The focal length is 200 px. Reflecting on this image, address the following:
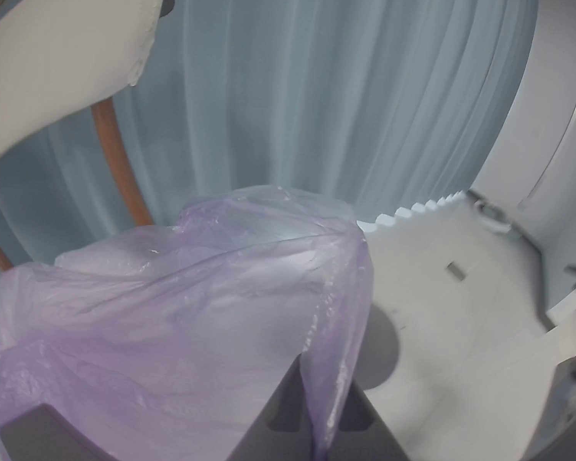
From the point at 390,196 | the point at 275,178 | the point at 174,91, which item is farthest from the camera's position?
the point at 390,196

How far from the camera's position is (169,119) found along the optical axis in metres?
0.41

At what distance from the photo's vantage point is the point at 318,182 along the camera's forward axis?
730 mm

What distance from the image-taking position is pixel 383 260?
0.95 m

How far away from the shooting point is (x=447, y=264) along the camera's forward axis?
0.91m

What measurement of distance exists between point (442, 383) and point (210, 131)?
1111 mm

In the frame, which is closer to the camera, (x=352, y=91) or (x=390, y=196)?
(x=352, y=91)

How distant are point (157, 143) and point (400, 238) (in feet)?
3.98

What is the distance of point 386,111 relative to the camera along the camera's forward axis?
1.830 feet

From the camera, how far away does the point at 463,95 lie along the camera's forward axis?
2.047ft

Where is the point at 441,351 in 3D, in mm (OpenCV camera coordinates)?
(612, 482, 564)

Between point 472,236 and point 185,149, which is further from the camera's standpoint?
point 472,236

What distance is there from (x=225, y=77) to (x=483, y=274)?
1528 millimetres

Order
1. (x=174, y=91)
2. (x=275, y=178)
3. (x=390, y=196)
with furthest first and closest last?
(x=390, y=196)
(x=275, y=178)
(x=174, y=91)

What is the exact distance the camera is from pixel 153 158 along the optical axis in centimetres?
44.6

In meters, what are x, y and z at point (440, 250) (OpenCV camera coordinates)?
(0.923, 0.107, 0.993)

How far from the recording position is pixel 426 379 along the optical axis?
1.601 feet

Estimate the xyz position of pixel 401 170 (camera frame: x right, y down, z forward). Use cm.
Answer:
(53.3, -30.0, 84.2)

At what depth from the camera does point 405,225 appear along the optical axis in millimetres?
1170

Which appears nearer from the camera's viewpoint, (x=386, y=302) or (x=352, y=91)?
(x=352, y=91)

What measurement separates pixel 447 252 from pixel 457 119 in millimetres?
773

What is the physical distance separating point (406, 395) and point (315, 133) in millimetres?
935

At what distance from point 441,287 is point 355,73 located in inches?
39.73
